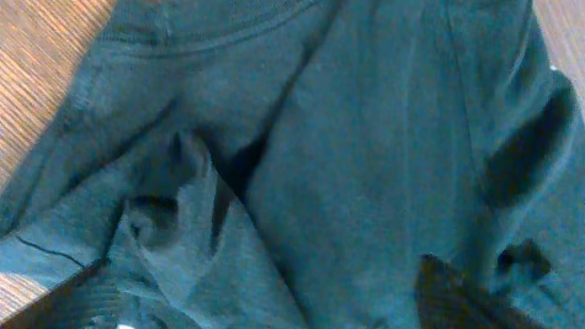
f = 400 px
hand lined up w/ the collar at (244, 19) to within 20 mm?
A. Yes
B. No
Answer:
B
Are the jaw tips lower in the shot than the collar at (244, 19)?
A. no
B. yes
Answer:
B
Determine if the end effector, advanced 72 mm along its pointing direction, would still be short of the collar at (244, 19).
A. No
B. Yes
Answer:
B
